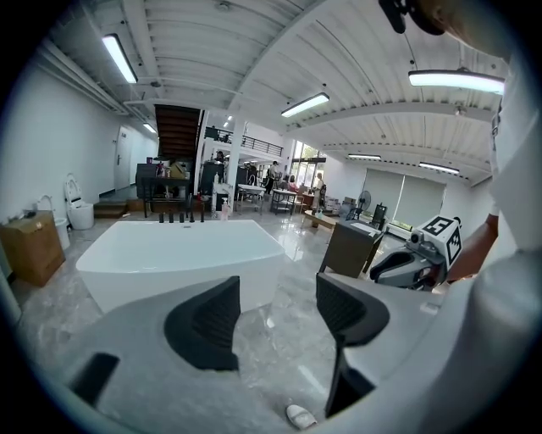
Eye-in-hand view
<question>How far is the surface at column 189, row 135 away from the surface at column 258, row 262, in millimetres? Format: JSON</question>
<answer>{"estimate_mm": 4571}</answer>
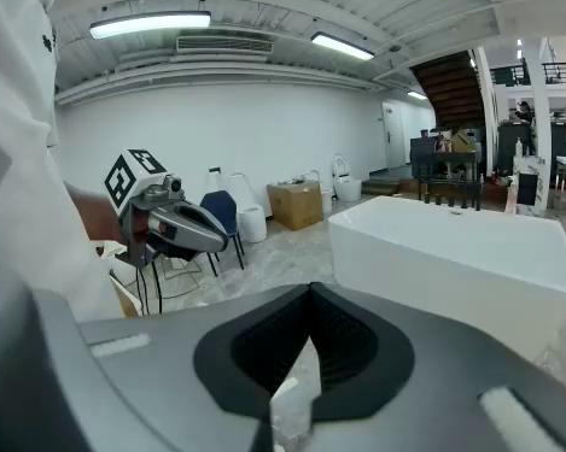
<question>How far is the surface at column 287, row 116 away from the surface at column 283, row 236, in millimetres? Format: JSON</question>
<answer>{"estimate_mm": 2161}</answer>
